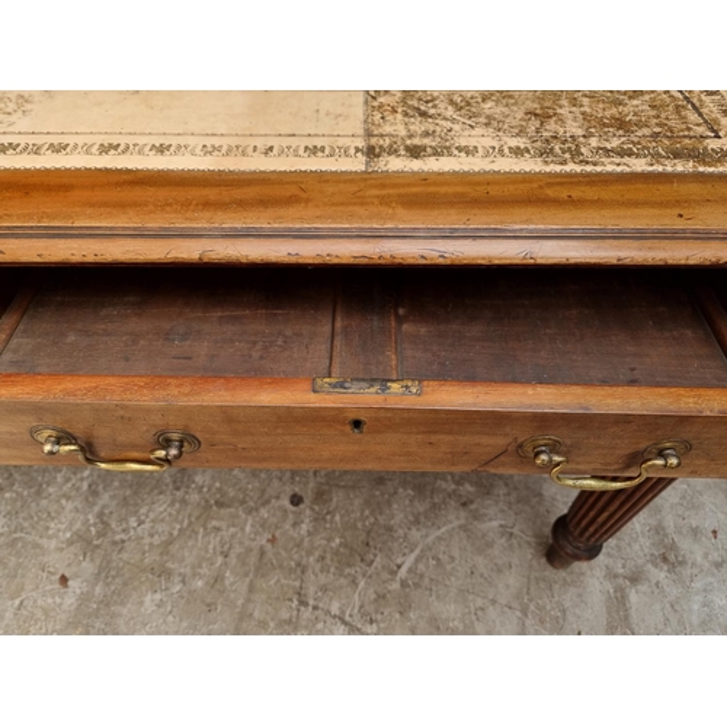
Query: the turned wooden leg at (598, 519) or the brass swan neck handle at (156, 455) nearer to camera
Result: brass swan neck handle
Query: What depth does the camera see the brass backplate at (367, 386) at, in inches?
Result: 24.1
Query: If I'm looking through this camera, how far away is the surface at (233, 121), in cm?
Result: 72.0
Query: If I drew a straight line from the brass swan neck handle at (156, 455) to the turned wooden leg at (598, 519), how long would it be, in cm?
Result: 43.4
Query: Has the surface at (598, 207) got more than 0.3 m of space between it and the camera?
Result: Yes.
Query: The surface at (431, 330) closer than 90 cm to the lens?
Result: Yes.
